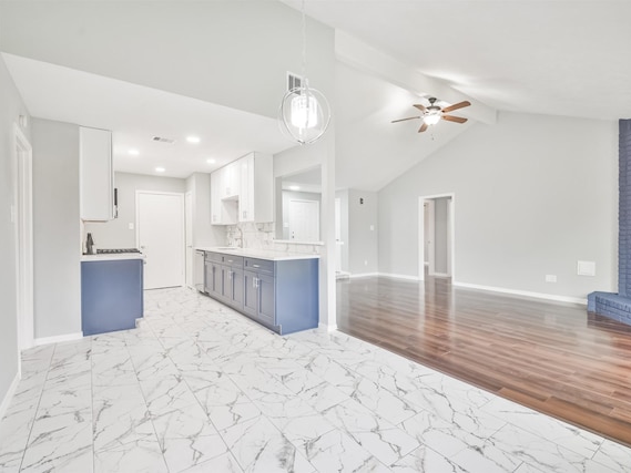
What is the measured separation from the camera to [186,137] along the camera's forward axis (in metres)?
4.19

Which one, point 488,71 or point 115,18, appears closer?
point 115,18

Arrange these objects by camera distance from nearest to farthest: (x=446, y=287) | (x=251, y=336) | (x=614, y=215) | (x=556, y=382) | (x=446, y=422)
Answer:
(x=446, y=422) → (x=556, y=382) → (x=251, y=336) → (x=614, y=215) → (x=446, y=287)

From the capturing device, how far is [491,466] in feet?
5.31

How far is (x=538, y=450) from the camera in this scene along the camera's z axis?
1.75m

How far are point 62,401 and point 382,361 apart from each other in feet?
8.15

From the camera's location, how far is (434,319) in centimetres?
437

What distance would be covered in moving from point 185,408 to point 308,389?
0.86 metres

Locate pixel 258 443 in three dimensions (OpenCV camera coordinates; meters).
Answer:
(-0.32, 1.16, 1.82)

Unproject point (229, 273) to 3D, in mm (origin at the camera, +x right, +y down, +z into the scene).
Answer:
(-1289, 544, 4839)

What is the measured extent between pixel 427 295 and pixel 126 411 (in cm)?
514

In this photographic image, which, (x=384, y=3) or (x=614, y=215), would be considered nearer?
(x=384, y=3)

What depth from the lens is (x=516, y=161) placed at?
599cm

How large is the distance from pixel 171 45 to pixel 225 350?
285 centimetres

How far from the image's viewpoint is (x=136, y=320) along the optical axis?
14.1 feet

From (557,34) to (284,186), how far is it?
4.19 meters

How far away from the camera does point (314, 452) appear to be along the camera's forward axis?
1746mm

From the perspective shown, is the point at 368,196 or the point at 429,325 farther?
the point at 368,196

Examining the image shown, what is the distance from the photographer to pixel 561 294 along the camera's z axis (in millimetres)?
5480

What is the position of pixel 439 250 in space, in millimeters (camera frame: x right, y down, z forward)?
(3526, 408, 9202)

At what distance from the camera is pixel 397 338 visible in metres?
3.59

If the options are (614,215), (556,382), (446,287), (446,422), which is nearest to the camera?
(446,422)

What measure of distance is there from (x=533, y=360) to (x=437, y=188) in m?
4.95
